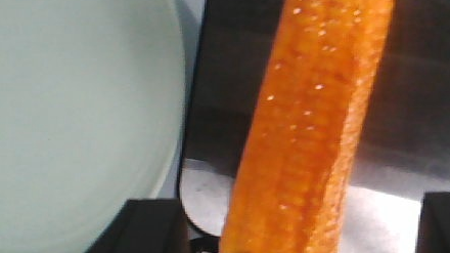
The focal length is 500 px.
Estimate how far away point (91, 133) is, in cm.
24.6
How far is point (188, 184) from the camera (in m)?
0.207
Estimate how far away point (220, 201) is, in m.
0.206
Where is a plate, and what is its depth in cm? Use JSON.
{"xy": [76, 53], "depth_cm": 24.7}
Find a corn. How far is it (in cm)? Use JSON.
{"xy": [278, 245], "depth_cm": 16.2}
